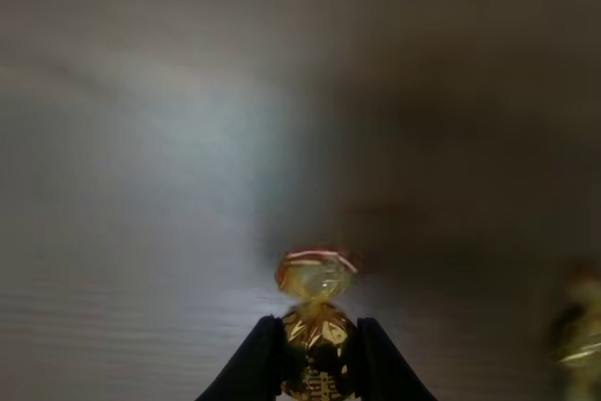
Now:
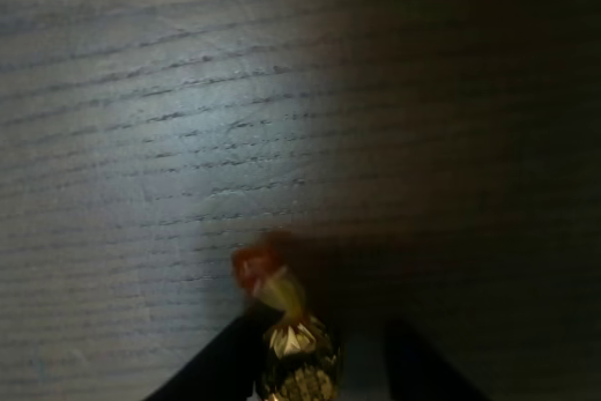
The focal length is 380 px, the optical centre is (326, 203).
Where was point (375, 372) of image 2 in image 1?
on the gripper
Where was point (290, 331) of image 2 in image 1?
on the gripper
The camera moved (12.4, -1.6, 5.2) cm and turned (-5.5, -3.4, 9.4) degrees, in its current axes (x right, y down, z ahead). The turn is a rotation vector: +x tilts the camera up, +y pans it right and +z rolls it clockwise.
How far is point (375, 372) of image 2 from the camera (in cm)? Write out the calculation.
In image 1: it moves with the camera, so can't triangulate
Depth by eye ≈ 6.7 cm
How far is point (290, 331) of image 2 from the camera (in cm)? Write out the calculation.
In image 1: it moves with the camera, so can't triangulate
Depth by eye ≈ 8.0 cm
